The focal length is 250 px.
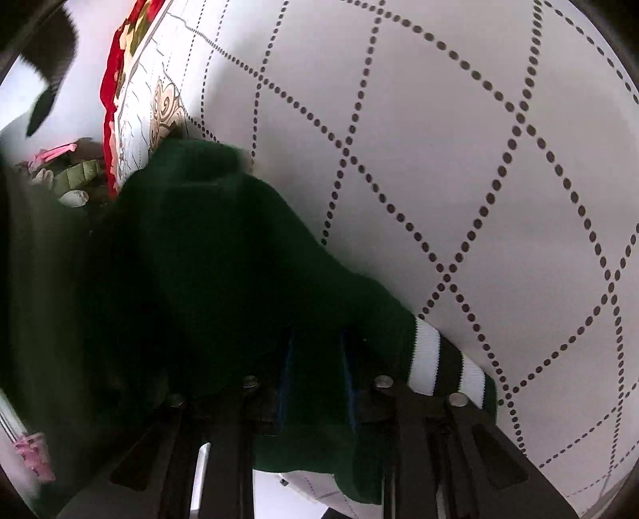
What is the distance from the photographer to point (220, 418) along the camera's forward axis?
0.059 meters

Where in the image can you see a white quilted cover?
(459, 168)

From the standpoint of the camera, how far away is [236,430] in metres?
0.055
